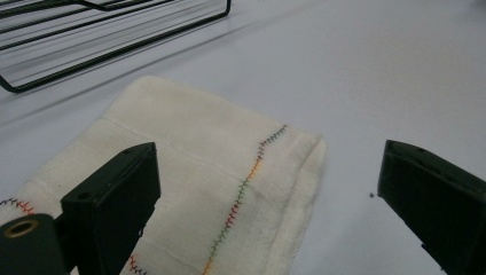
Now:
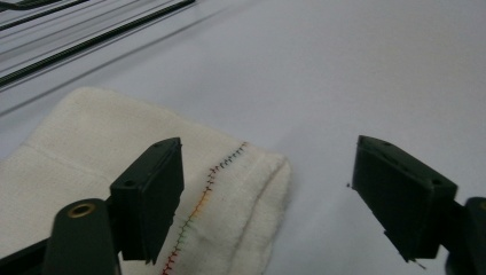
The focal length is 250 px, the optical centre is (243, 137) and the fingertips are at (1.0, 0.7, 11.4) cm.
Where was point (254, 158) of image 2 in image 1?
[295, 136]
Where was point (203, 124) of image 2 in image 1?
[249, 109]
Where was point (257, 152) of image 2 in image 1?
[297, 132]
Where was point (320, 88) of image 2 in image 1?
[339, 89]
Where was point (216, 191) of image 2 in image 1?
[266, 160]
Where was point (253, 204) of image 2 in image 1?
[297, 171]
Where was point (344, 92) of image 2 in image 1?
[358, 93]
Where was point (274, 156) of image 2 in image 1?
[312, 134]
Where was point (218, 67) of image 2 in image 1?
[253, 67]
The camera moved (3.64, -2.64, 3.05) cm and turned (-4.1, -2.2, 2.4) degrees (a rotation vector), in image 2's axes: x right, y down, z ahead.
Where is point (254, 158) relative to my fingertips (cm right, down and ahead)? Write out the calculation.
In image 1: (295, 136)
Lens distortion: small
Corrected for the turn = (295, 136) rotated by (4.1, 2.2, -2.4) degrees = (305, 116)
Shift in x = 305 - 254 = 51 px
Pixels from centre = 305 - 243 = 62 px
Depth = (focal length * move right - pixels from centre * move ahead) / shift = (250 * 3.64 - 62 * 3.05) / 51 = (910 - 189.1) / 51 = 720.9 / 51 = 14.1 cm
Right of the camera = (x - centre x) * depth / focal length = (254 - 243) * 14.1 / 250 = 0.6 cm
Down from the camera = (y - centre y) * depth / focal length = (158 - 137) * 14.1 / 250 = 1.2 cm
Offset = (right, down, depth) - fingertips = (0.6, 1.2, 14.1) - (1.0, 0.7, 11.4) = (-0.4, 0.5, 2.7) cm
Between the fingers? no
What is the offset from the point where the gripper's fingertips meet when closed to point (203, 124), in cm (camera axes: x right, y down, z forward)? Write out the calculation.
In image 1: (249, 109)
Lens distortion: small
Corrected for the turn = (249, 109) rotated by (4.1, 2.2, -2.4) degrees = (257, 90)
Shift in x = 257 - 203 = 54 px
Pixels from centre = 257 - 243 = 14 px
Depth = (focal length * move right - pixels from centre * move ahead) / shift = (250 * 3.64 - 14 * 3.05) / 54 = (910 - 42.7) / 54 = 867.3 / 54 = 16.1 cm
Right of the camera = (x - centre x) * depth / focal length = (203 - 243) * 16.1 / 250 = -2.6 cm
Down from the camera = (y - centre y) * depth / focal length = (124 - 137) * 16.1 / 250 = -0.8 cm
Offset = (right, down, depth) - fingertips = (-2.6, -0.8, 16.1) - (1.0, 0.7, 11.4) = (-3.6, -1.5, 4.7) cm
Between the fingers? no
